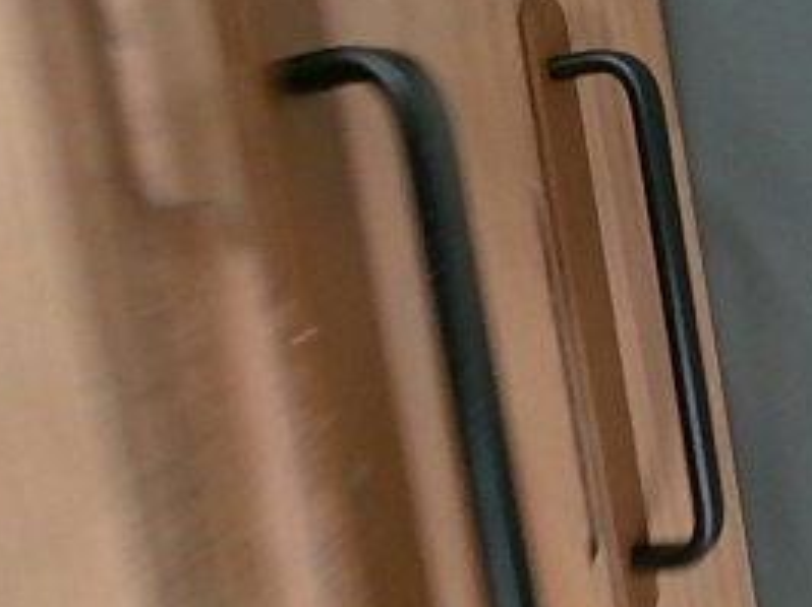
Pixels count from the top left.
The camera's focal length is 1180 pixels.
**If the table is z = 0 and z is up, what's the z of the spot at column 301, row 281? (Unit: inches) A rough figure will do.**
11 inches

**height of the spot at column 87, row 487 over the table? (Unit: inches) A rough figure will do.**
13 inches

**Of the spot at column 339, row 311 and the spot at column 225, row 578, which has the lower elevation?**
the spot at column 339, row 311

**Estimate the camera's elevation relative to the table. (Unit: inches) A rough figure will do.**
19 inches

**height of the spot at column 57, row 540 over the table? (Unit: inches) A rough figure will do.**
13 inches

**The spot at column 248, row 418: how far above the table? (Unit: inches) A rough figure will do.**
12 inches

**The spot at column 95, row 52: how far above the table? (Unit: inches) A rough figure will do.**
13 inches

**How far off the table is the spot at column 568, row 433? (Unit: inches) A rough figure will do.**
7 inches

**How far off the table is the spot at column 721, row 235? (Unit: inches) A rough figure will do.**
0 inches

